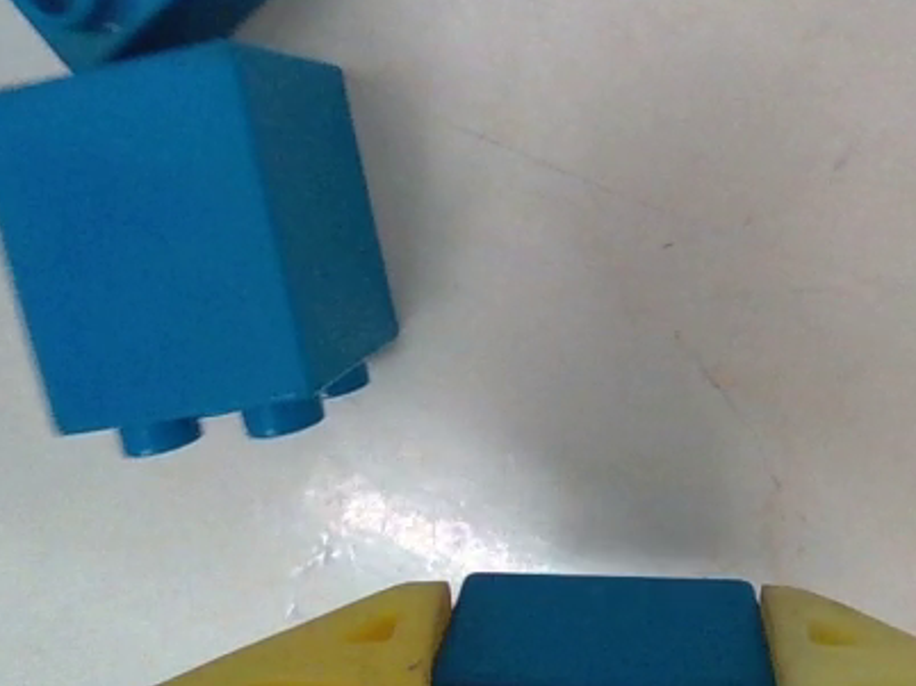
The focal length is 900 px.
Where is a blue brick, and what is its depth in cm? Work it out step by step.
Location: (178, 197)
Opposite edges: (17, 289), (371, 210)
Apparent size = √((371 - 17)² + (289 - 210)²) = 363 px
Real size ≈ 4.1 cm
Depth = focal length × real size / apparent size = 900 × 4.1 / 363 = 10.2 cm
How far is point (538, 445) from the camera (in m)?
0.13
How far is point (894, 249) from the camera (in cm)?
11.8
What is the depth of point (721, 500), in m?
0.13
